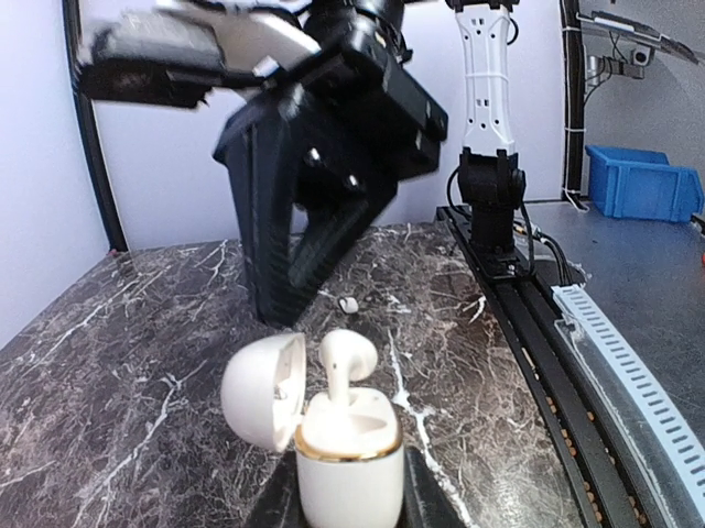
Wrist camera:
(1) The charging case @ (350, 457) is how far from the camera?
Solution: 6.1 cm
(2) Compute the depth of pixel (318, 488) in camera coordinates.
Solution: 6.1 cm
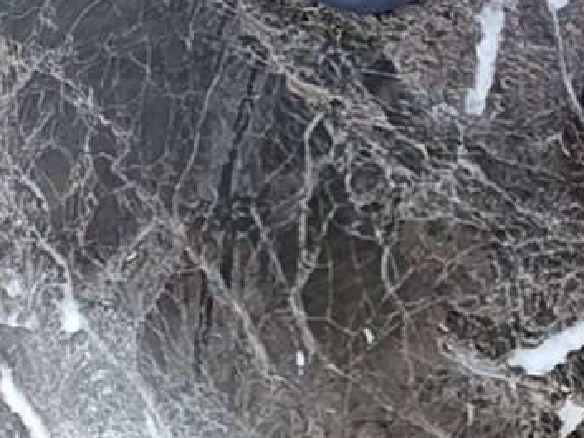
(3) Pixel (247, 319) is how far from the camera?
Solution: 11.5 cm
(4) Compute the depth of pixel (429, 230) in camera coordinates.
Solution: 11.3 cm
